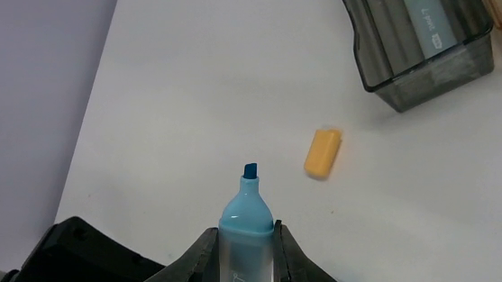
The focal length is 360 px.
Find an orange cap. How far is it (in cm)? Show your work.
Pixel: (323, 152)
Endpoints: (314, 178), (331, 128)
Apparent size = √((331 − 314)² + (178 − 128)²) = 53 px
Real size ≈ 4.6 cm
Distance from the camera = focal length × real size ÷ apparent size = 360 × 4.6 ÷ 53 = 31.2 cm
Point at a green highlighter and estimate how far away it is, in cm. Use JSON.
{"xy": [418, 5], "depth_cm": 27.8}
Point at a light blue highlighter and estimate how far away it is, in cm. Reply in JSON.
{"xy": [245, 276], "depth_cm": 14.1}
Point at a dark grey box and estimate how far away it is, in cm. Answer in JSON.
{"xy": [394, 82], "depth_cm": 23.5}
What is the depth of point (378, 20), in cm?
31.4
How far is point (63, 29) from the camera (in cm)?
59.9
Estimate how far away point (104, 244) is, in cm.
18.5
